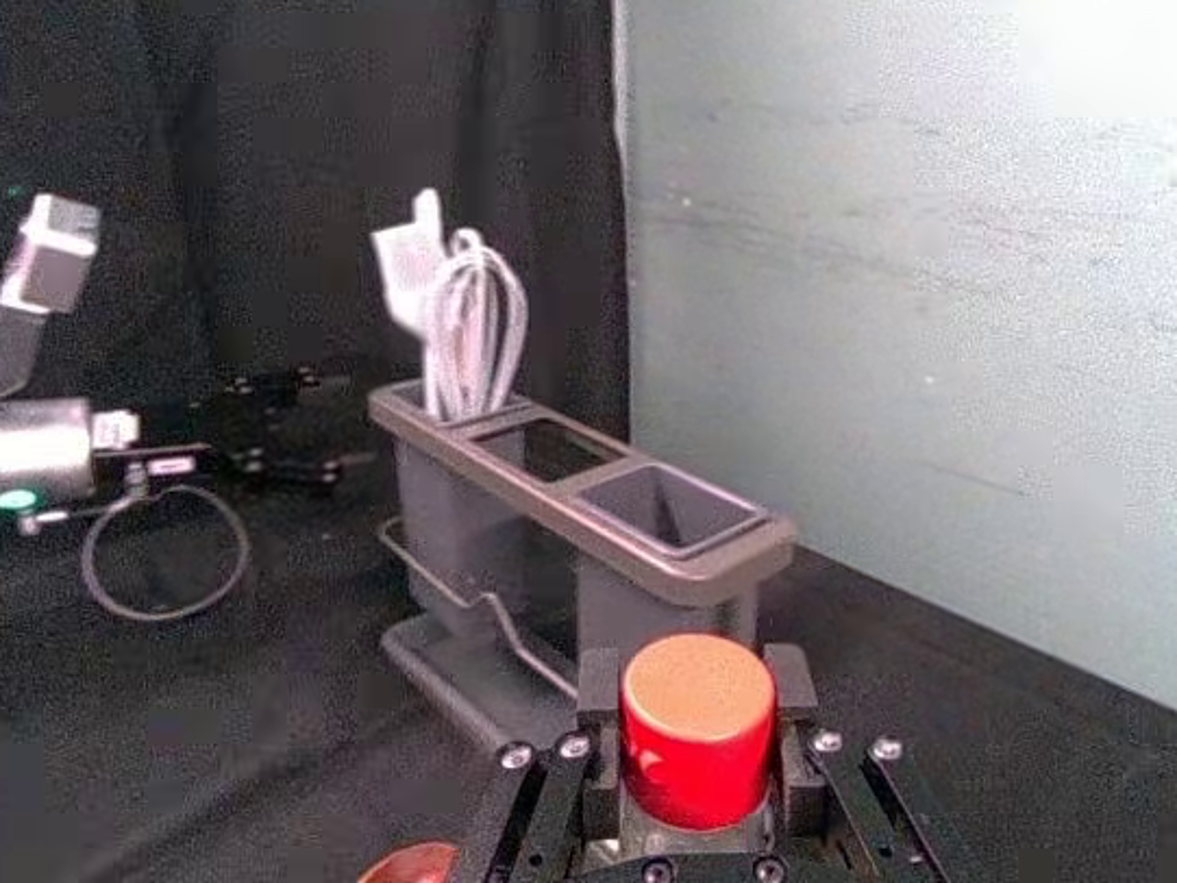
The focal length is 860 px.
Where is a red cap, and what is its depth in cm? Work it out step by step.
Location: (695, 727)
Endpoints: (623, 732), (775, 732)
Size in the image = 775 - 623 = 152 px
Real size ≈ 2.5 cm
Distance = focal length * real size / size in the image = 860 * 2.5 / 152 = 14.1 cm
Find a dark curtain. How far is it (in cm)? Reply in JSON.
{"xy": [286, 101], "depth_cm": 88.0}
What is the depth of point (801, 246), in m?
0.917
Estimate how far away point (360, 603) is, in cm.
53.6
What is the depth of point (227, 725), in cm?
43.9
